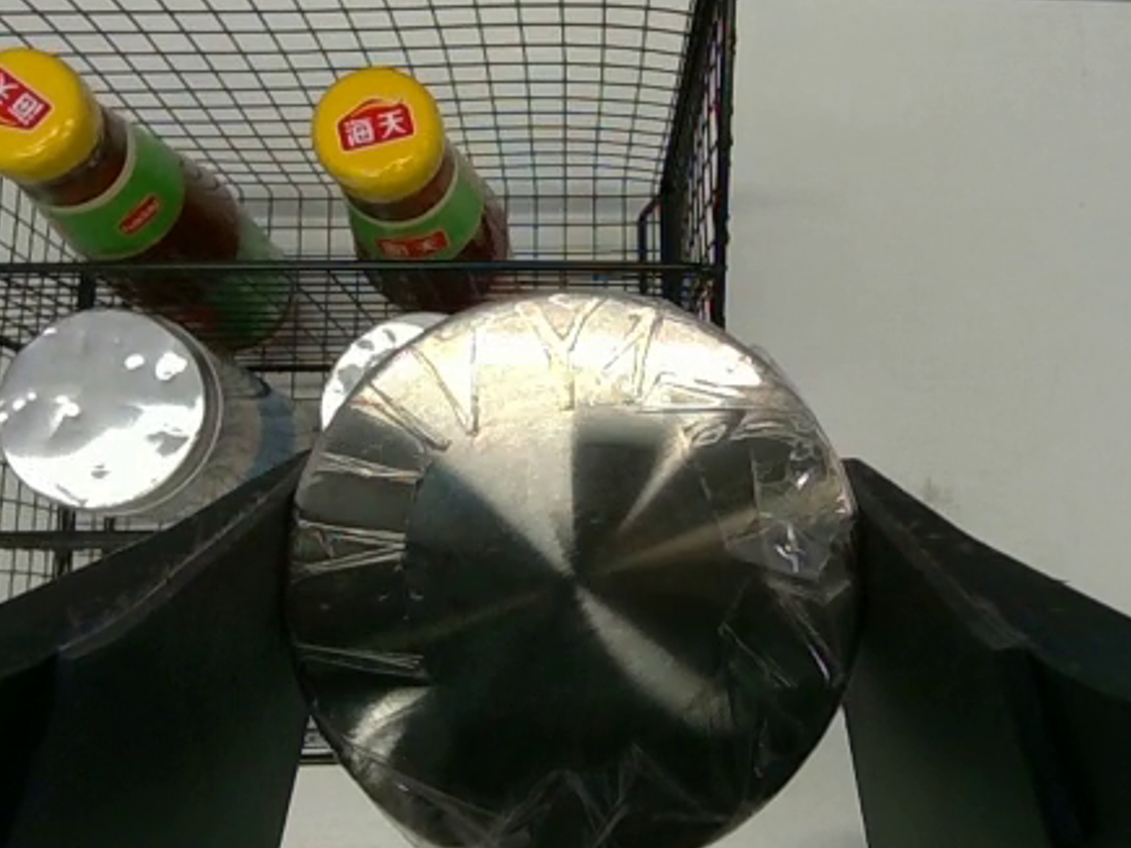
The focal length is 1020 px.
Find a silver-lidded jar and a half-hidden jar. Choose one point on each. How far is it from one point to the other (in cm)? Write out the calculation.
Silver-lidded jar: at (126, 420), depth ≈ 27.9 cm
Half-hidden jar: at (115, 188), depth ≈ 28.4 cm
Gap across the image ≈ 6.5 cm
Depth gap = 28.4 − 27.9 = 0.5 cm
Straight-line distance = √(gap across the image² + depth gap²) = √(6.5² + 0.5²) = 6.5 cm
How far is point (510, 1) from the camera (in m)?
0.513
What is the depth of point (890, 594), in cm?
10.9
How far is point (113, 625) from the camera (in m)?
0.085
